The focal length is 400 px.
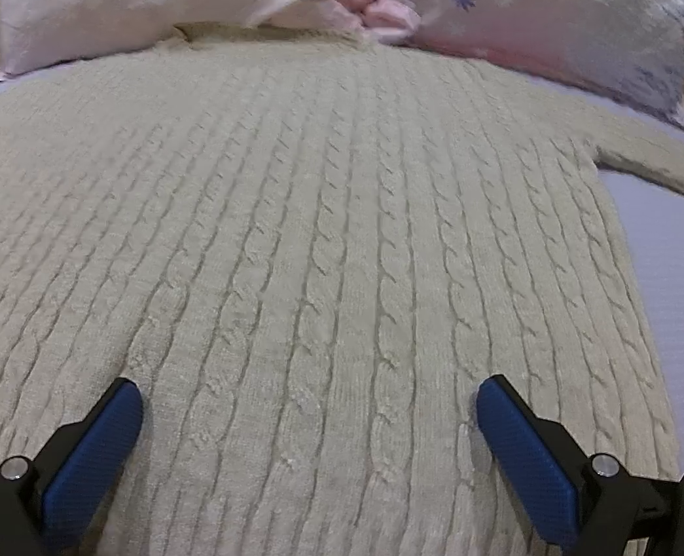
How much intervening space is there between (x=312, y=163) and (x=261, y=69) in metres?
0.155

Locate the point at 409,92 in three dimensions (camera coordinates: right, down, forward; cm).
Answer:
(5.2, -13.9, 27.6)

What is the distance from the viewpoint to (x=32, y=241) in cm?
16.0

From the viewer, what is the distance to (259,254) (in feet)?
0.522

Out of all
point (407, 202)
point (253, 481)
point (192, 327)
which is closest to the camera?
point (253, 481)

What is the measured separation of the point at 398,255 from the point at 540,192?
0.103 m

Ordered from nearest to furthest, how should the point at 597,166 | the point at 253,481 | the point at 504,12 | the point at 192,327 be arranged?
the point at 253,481, the point at 192,327, the point at 597,166, the point at 504,12

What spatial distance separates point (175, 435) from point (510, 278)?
139mm

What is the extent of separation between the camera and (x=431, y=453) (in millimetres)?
114

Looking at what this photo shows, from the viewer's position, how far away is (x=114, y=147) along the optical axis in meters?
0.206

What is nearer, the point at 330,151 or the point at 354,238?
the point at 354,238

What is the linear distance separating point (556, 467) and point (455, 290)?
83mm

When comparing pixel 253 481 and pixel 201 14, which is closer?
pixel 253 481

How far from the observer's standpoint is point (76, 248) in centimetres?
15.9

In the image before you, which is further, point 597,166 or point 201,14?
point 201,14

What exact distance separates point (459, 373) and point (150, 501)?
10.9cm

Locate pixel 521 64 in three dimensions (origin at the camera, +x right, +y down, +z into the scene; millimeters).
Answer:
(225, -259, 408)

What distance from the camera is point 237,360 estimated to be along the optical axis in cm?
13.1

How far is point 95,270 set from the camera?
0.153 m

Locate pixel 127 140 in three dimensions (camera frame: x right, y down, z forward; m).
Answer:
(-0.130, -0.085, 0.210)

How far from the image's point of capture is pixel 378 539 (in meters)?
0.098

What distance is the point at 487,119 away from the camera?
0.257m

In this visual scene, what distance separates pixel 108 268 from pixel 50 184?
9.5 centimetres
